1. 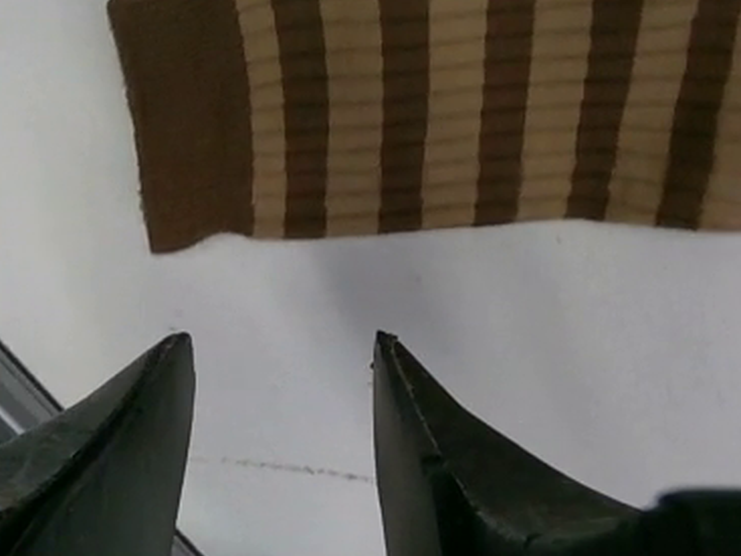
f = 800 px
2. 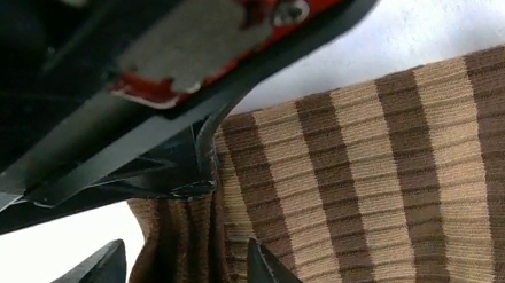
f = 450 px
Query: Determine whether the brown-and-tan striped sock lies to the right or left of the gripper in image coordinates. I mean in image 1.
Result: right
